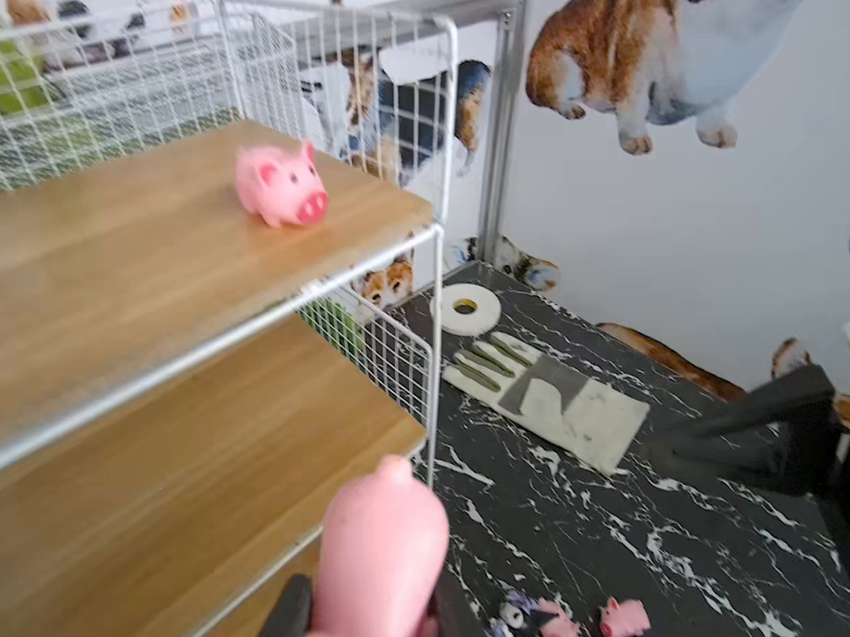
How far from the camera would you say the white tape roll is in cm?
82.1
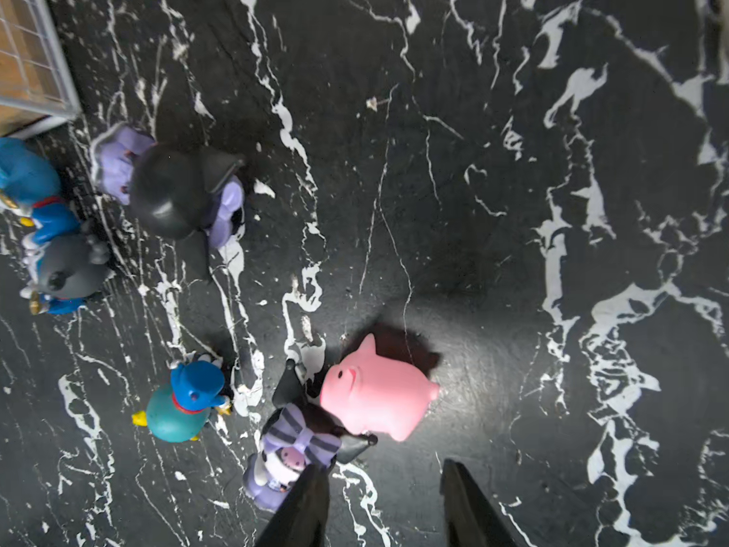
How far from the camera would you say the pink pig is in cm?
12.6
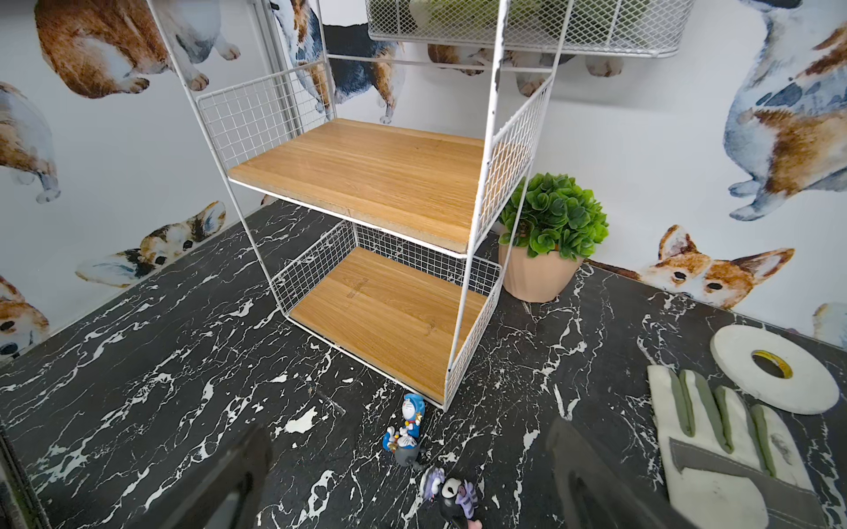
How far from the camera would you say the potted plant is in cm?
38.3
